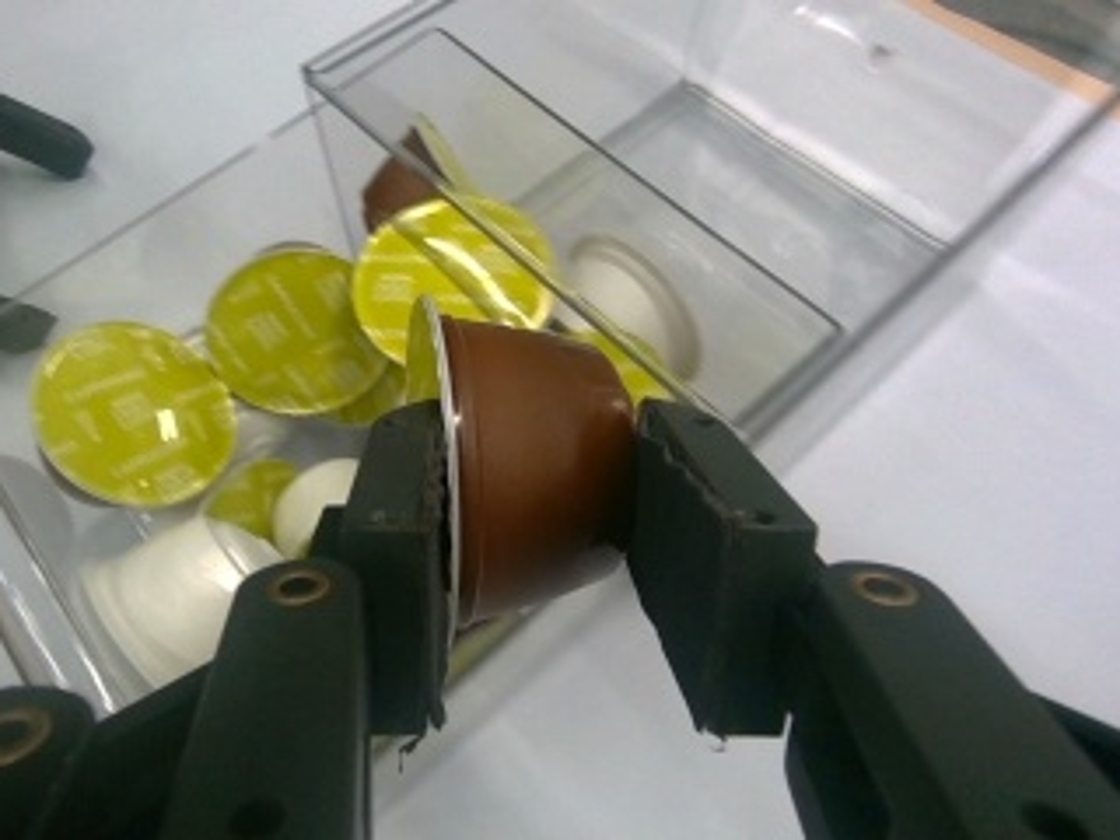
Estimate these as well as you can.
### Let's figure out how wide the yellow-green capsule lid seen at <134, 407> is.
About 4.9cm.

### Camera distance of the yellow-green capsule lid seen at <134, 407>?
About 19.7cm.

